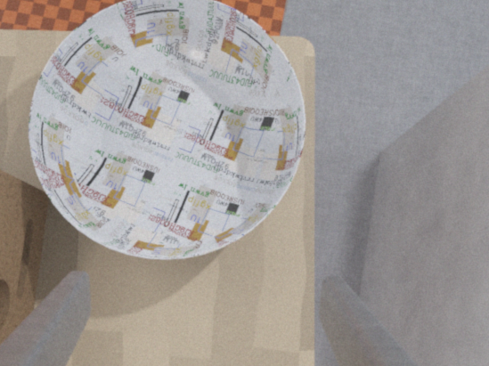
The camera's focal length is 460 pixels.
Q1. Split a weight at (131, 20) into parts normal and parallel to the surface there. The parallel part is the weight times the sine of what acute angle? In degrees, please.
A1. 79

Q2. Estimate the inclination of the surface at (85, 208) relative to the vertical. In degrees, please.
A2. 31

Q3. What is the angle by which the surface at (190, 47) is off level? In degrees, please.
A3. 47

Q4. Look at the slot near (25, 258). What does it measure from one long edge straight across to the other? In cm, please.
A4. 1.5

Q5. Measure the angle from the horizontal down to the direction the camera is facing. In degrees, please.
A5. 78

